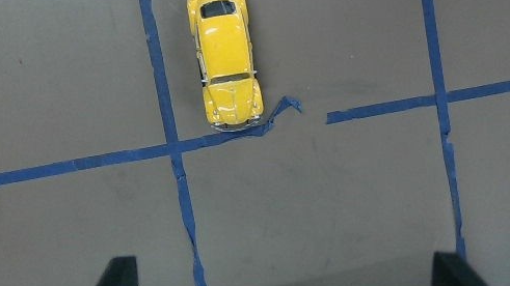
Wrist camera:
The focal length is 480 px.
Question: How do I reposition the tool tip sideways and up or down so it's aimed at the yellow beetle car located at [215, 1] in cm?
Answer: It needs 3.7 cm left and 10.9 cm up.

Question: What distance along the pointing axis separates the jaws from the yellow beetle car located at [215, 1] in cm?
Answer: 22.5 cm from the fingertips.

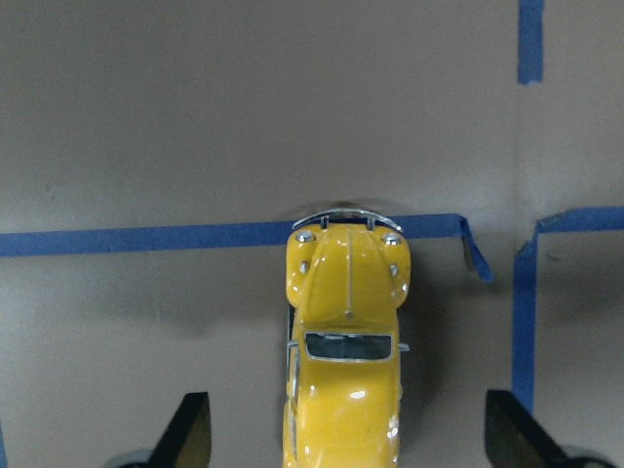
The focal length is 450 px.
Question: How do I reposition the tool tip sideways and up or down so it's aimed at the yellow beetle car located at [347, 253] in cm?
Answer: It needs 0.0 cm left and 5.0 cm up.

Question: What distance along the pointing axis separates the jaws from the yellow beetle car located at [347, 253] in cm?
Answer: 1.1 cm from the fingertips.

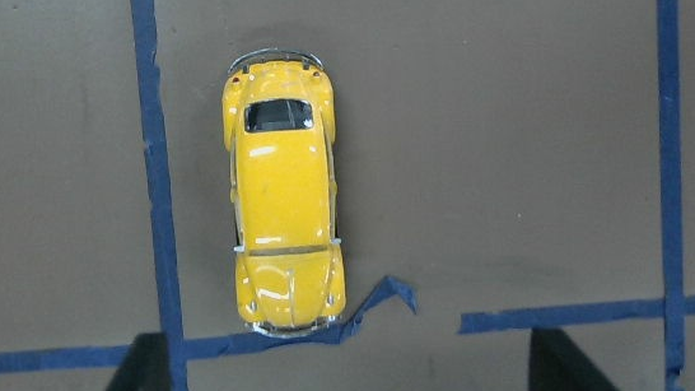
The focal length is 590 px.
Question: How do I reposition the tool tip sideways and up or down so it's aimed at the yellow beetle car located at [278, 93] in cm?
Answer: It needs 2.2 cm left and 6.6 cm up.

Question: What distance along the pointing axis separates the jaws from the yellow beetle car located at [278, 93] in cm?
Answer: 8.7 cm from the fingertips.

